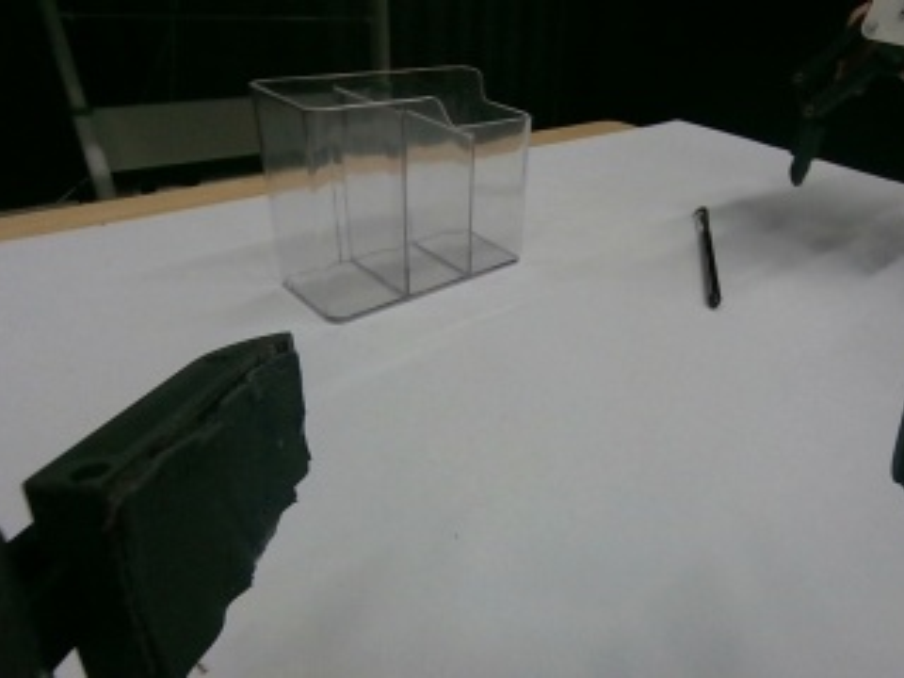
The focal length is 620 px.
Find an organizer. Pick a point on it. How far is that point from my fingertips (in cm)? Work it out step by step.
Where the fingertips would meet: at (594, 380), depth ≈ 11.4 cm
Organizer: at (391, 148), depth ≈ 27.6 cm
Ahead = object depth - fingertip depth = 27.6 - 11.4 = 16.2 cm
Right of the fingertips ≈ -7.8 cm
Down from the fingertips ≈ -9.4 cm
Total distance = sqrt(ahead^2 + right^2 + down^2) = sqrt(16.2^2 + (-7.8)^2 + (-9.4)^2) = 20.3 cm
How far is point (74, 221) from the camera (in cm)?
41.5
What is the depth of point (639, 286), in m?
0.364
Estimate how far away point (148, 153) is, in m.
1.541
